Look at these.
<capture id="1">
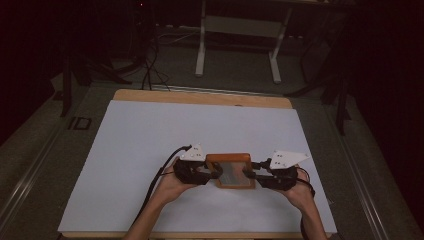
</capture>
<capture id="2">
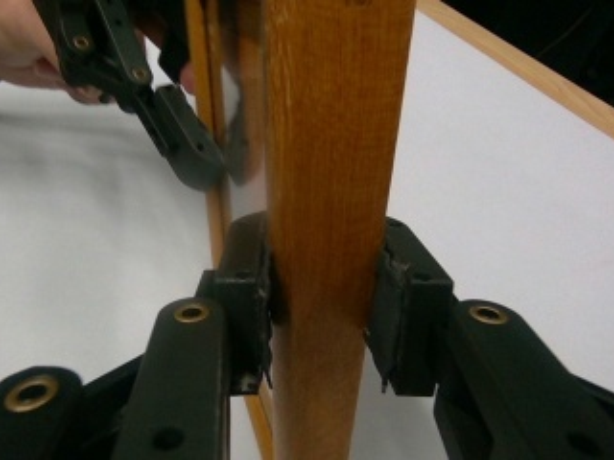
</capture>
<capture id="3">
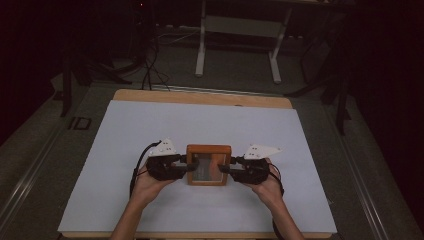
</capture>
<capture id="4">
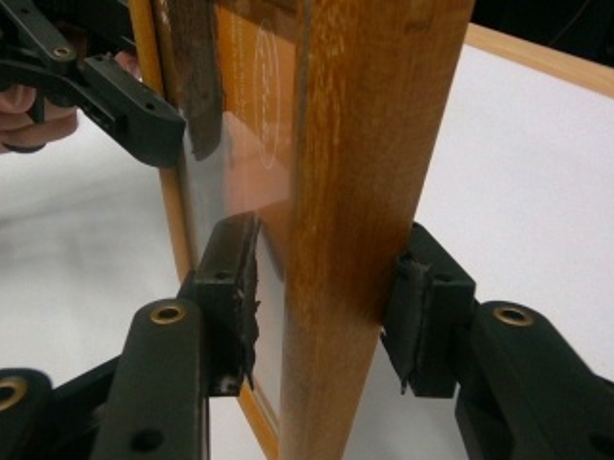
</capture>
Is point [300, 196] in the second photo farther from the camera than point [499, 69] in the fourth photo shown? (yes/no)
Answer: no
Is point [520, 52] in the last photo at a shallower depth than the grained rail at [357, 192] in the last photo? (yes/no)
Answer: no
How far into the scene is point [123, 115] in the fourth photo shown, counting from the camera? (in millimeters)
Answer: 134
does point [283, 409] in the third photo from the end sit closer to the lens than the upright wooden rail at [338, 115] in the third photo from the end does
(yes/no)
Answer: no
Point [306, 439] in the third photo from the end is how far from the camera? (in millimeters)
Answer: 100
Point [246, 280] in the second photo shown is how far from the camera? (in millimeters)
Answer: 72
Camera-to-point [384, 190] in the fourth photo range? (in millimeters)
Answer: 69
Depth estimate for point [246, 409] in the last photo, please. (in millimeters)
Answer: 185
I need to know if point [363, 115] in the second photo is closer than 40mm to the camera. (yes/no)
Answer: no
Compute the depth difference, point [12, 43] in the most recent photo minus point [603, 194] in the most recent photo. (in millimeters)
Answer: -143
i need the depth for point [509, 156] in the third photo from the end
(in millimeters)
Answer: 354
